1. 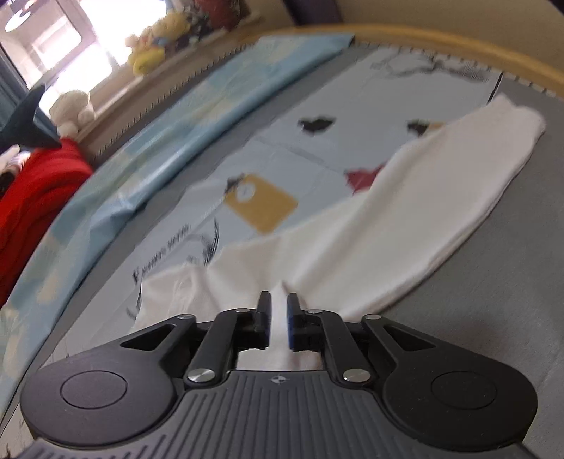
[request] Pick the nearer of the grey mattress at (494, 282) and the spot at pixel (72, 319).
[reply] The nearer one is the grey mattress at (494, 282).
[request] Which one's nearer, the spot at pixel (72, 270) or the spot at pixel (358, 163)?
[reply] The spot at pixel (358, 163), by the look of it.
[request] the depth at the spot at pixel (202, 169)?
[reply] Maybe 453 mm.
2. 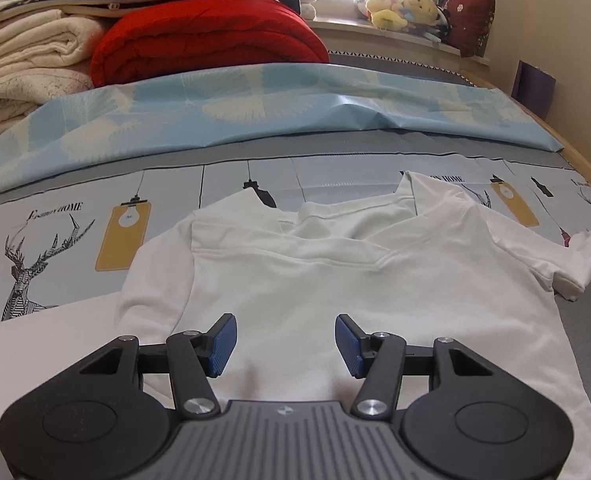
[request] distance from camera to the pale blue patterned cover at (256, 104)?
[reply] 527 mm from the camera.
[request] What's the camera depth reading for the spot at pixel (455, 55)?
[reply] Maybe 1031 mm.
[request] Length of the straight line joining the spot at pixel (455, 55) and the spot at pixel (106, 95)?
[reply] About 1398 mm apart.
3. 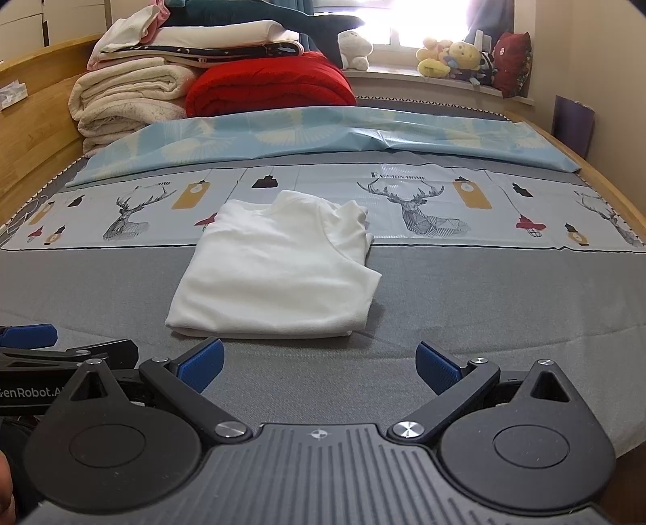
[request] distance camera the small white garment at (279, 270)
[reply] I'd estimate 360 mm.
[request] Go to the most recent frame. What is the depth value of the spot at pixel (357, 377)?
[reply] 298 mm.
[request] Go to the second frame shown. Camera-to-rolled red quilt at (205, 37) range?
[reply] 498 mm.
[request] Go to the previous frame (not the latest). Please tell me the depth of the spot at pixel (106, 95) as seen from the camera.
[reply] Looks like 504 mm.
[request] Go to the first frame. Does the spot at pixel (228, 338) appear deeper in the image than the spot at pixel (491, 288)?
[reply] No.
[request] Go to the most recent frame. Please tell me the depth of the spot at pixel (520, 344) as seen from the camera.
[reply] Looks like 307 mm.
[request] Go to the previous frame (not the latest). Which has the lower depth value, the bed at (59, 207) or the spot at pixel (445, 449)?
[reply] The spot at pixel (445, 449) is nearer.
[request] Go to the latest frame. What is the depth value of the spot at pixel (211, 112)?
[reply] Roughly 873 mm from the viewpoint.
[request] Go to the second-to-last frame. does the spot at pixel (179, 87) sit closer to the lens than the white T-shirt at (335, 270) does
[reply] No.
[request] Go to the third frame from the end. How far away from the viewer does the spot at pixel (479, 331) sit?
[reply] 161 mm, roughly.
